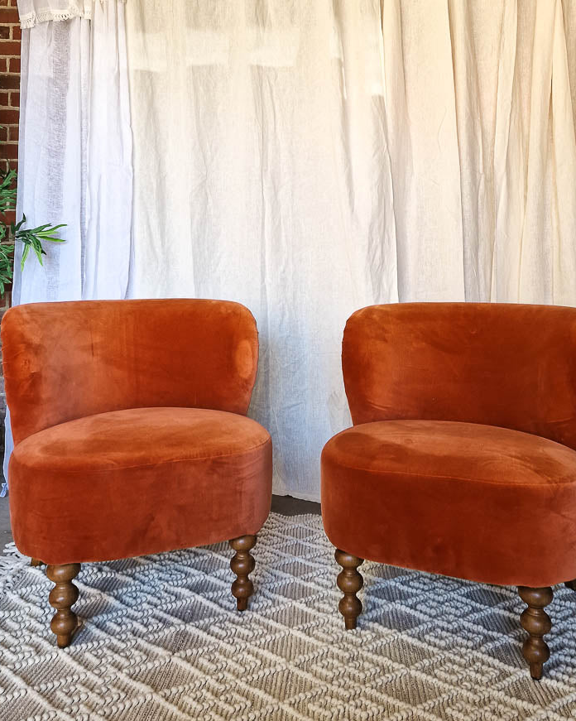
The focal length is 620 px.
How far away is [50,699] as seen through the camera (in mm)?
1315

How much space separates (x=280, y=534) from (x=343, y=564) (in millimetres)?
678

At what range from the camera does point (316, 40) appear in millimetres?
2498

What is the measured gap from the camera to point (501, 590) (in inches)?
69.7

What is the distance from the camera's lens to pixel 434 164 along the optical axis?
8.24 ft

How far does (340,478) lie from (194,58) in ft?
6.36

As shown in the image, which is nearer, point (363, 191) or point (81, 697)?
point (81, 697)

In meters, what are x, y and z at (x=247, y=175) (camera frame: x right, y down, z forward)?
(-0.17, -0.78, 2.59)

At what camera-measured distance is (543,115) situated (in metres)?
2.46

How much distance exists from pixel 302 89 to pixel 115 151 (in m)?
0.82

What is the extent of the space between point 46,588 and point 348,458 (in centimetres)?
99

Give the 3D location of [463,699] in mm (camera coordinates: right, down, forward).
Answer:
(366, 709, 1301)

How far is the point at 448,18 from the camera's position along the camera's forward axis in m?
2.43

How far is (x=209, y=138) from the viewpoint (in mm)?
2585

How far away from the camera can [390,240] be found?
8.29 ft

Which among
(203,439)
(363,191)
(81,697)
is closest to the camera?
(81,697)

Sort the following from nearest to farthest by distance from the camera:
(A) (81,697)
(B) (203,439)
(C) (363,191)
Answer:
1. (A) (81,697)
2. (B) (203,439)
3. (C) (363,191)

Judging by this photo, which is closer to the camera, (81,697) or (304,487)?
(81,697)

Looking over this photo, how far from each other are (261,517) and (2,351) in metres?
0.83

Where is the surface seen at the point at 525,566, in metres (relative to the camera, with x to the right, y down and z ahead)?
(0.51, 0.44, 1.32)

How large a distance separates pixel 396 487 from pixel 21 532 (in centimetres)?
89

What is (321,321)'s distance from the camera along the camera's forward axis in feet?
8.52

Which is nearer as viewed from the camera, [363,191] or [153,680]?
[153,680]
